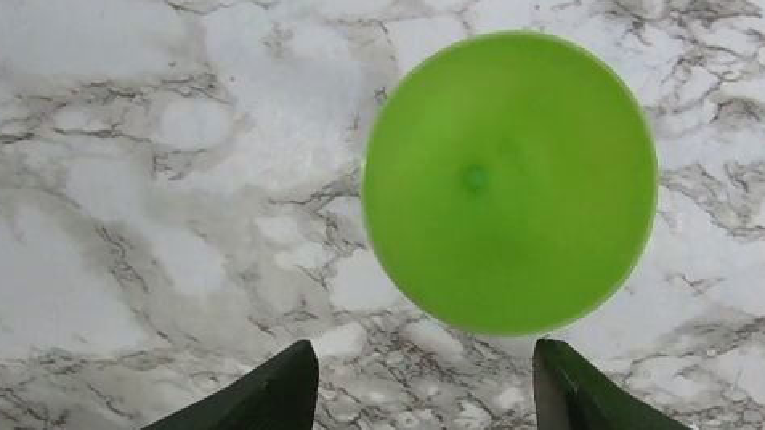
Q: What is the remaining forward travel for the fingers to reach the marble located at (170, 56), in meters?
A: ~0.206 meters
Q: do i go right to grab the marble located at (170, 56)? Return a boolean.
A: false
